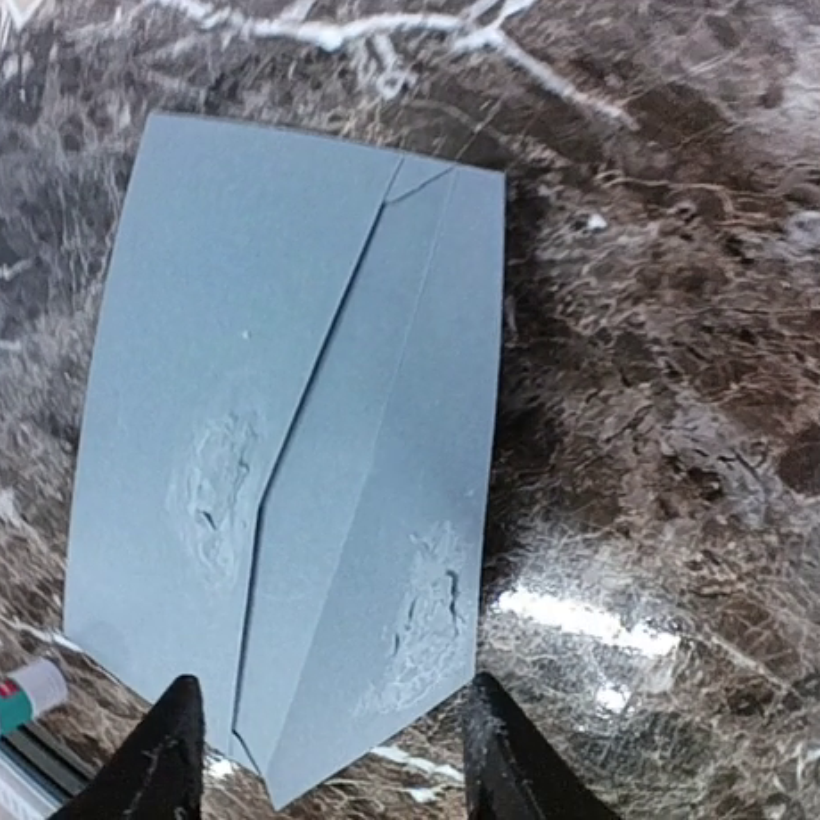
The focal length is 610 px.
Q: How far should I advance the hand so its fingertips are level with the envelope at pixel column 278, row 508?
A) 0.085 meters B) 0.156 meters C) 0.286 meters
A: A)
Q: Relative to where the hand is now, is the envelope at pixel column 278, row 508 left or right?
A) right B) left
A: B)
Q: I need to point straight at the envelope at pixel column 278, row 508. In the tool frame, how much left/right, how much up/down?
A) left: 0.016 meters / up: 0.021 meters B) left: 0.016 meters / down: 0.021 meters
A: B)
